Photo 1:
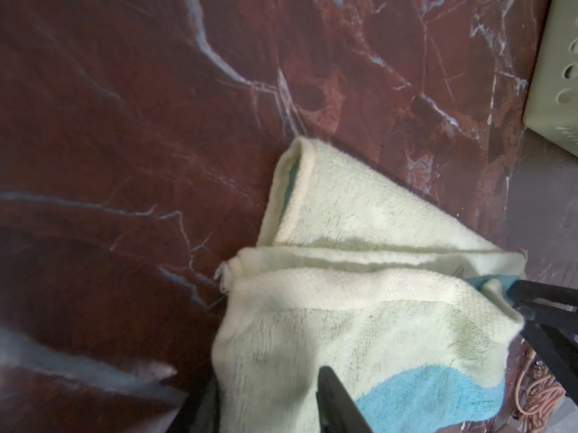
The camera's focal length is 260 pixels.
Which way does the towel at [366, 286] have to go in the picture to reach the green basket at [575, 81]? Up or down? Up.
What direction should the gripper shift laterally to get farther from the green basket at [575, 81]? Left.
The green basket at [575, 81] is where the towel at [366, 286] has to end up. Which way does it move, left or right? Right.
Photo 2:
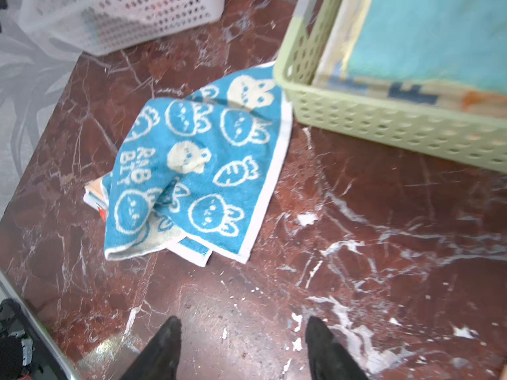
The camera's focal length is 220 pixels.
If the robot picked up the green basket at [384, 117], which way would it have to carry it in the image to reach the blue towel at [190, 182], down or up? Down.
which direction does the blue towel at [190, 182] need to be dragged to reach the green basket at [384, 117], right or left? Right.
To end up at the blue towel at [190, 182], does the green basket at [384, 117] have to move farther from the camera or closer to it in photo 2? Farther.
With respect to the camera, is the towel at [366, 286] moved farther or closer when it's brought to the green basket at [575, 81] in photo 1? Farther.
